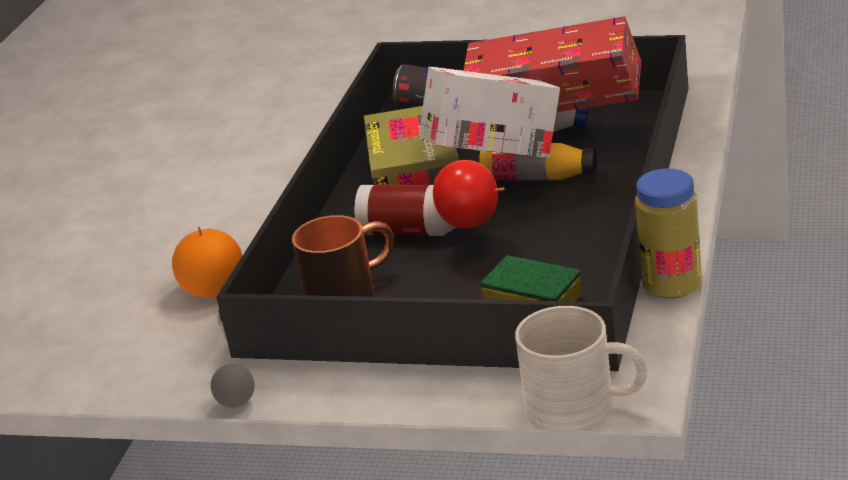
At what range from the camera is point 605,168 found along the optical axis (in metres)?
1.866

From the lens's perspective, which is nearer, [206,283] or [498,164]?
[206,283]

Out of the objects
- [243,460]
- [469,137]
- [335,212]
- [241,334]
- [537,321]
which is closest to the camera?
[537,321]

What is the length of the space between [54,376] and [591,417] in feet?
1.876

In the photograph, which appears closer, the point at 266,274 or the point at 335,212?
the point at 266,274

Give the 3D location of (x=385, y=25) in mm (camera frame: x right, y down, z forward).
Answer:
(-56, -312, 2329)

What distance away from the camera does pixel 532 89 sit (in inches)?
69.25

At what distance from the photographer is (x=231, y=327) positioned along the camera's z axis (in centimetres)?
162.0

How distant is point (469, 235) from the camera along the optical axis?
177.9 cm

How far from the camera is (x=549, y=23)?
2.253 meters

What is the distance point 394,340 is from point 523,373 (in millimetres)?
169

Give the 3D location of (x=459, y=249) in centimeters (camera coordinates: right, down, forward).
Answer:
(3.9, 1.0, 175.7)

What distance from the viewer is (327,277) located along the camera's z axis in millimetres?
1658

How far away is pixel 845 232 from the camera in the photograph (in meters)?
3.195

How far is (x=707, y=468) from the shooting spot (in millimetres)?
2641

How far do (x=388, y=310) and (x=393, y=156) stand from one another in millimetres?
326

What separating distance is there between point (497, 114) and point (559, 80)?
112 mm
